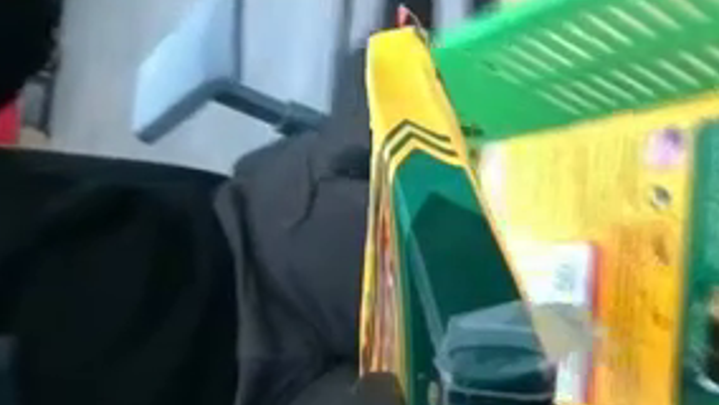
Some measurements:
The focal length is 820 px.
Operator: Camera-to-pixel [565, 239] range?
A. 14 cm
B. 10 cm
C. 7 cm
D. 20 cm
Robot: D. 20 cm
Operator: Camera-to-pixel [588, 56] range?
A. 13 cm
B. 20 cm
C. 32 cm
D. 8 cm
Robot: B. 20 cm
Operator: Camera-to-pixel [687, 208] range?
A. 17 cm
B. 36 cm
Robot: A. 17 cm
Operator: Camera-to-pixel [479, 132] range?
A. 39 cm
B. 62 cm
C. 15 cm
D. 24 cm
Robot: D. 24 cm
